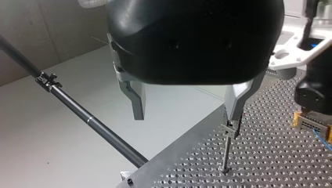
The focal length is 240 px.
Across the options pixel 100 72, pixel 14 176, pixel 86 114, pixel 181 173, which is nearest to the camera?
pixel 181 173

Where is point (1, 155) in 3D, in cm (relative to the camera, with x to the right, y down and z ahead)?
(-100.5, 33.9, 143.5)

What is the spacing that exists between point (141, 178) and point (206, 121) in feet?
0.750

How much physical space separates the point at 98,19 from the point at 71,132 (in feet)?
3.945

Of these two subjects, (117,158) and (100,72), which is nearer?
(117,158)

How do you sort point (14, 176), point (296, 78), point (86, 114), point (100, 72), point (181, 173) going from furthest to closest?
point (100, 72) > point (14, 176) > point (296, 78) > point (86, 114) > point (181, 173)

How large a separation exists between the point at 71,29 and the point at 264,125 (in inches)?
78.30

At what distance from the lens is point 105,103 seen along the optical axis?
188.6 cm

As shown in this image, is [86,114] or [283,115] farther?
[86,114]

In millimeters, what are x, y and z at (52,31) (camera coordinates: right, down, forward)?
(-962, -564, 2000)

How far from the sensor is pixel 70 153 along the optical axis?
1.444m

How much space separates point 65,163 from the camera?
4.516 ft

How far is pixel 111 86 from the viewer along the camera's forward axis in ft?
6.789

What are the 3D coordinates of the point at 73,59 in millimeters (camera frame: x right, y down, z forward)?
(-948, -401, 2393)

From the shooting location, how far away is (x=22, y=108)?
1.809m

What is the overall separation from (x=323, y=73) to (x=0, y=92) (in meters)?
2.319

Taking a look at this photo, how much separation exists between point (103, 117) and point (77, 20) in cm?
97.4

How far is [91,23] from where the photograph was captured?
2.239 metres

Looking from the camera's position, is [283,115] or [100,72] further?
[100,72]

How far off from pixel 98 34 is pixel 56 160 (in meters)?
1.374

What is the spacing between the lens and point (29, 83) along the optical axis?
2.103m

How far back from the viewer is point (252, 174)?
0.490 meters

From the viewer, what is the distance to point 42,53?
2015 mm
